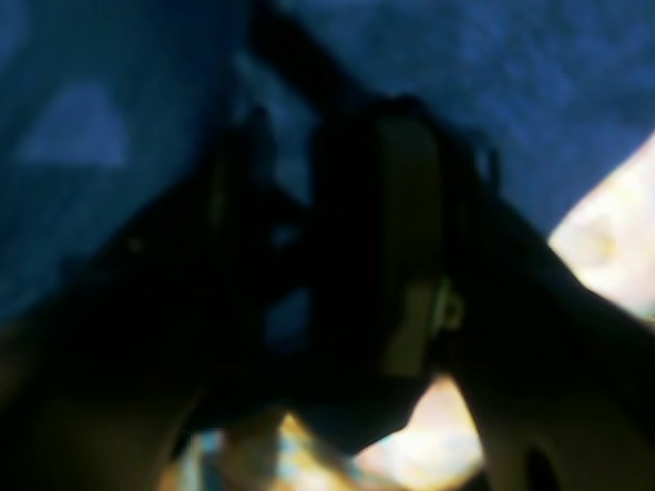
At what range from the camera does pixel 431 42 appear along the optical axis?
12.1 centimetres

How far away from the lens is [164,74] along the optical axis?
0.111 m

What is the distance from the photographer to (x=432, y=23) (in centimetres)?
12.0

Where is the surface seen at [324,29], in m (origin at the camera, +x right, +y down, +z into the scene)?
(-0.001, -0.042, 0.114)

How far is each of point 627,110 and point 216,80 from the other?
0.289ft

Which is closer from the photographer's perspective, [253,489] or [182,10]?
[182,10]

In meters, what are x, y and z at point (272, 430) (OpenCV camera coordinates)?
(-0.013, 0.044, 0.149)

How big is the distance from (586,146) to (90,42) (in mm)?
104

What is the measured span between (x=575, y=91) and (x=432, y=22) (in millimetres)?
35

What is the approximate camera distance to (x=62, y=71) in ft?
0.357

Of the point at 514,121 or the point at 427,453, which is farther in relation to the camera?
the point at 427,453

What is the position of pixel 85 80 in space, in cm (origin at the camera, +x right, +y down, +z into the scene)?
(-4.4, -3.1, 11.0)

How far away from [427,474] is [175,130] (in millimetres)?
107

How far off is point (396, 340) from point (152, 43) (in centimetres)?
6.9

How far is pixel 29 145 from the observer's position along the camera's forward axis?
0.365ft

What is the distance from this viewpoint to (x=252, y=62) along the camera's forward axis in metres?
0.111

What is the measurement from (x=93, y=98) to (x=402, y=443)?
0.353 feet

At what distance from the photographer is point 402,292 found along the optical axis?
0.307ft

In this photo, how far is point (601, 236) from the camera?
13.9 centimetres

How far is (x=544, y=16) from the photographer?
0.394 feet
